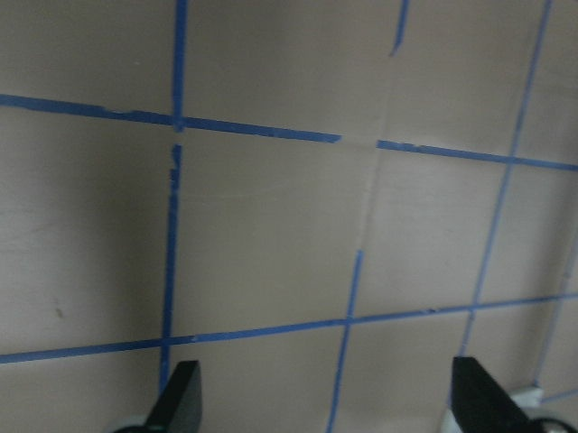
From where the picture was taken, the surface at (213, 207) is about 0.434 m away.
The 3D distance between the surface at (88, 354) and the surface at (213, 207) comes to 0.200 m.
The distance from the camera to the surface at (397, 181) is 0.502 m.
The scene depth at the surface at (87, 312) is 0.421 m.
The distance separating the surface at (81, 193) and the surface at (87, 312) is roughly 0.123 m.
